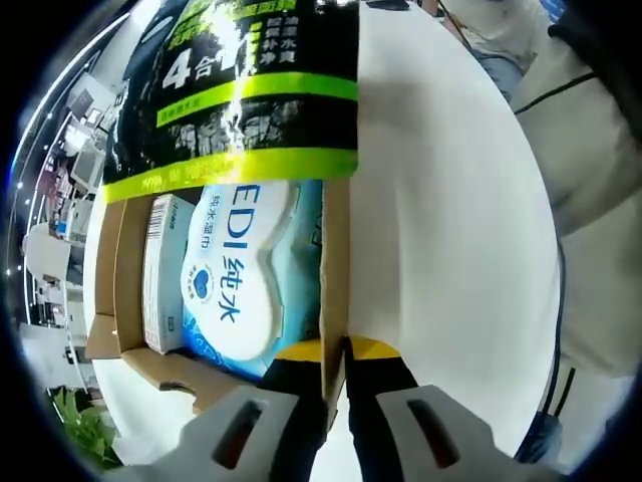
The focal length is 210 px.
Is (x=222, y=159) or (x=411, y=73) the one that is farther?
(x=411, y=73)

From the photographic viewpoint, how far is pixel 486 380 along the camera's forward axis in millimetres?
105

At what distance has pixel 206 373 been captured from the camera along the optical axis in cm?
9.4

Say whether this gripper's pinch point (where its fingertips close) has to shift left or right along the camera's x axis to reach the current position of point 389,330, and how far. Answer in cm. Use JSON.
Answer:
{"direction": "right", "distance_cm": 4.1}

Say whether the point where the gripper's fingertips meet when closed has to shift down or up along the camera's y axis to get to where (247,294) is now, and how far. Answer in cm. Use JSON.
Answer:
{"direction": "up", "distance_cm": 2.7}

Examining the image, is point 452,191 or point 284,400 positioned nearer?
point 284,400

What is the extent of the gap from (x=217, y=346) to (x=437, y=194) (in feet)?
0.576

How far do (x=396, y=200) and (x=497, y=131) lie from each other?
0.459 feet

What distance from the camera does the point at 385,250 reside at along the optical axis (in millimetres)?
143

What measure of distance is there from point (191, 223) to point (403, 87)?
22.8 cm

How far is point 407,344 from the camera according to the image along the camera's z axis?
0.416ft

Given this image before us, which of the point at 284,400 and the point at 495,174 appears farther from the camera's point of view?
the point at 495,174

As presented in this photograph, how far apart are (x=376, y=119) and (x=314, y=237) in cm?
13.1

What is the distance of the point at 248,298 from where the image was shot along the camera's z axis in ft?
0.304

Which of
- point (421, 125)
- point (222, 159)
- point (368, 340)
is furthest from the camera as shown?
point (421, 125)

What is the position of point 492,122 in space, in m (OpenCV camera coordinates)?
(0.160, -0.123, 0.141)

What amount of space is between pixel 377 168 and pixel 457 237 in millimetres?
80

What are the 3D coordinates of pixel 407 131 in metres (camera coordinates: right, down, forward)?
(0.065, -0.098, 0.156)

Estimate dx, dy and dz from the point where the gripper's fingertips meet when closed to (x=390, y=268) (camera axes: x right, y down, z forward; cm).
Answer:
(4.2, -3.4, 1.5)

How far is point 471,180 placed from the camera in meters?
0.137

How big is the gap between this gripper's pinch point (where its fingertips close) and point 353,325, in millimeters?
22

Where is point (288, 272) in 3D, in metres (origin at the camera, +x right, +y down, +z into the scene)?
(-0.021, 0.013, 0.099)

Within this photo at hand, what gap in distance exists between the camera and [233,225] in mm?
104

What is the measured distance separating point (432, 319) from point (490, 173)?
12.8 centimetres

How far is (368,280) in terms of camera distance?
141 mm

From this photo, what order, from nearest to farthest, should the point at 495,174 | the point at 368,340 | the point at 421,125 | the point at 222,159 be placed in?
1. the point at 222,159
2. the point at 368,340
3. the point at 495,174
4. the point at 421,125

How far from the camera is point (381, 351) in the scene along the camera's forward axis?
0.277 ft
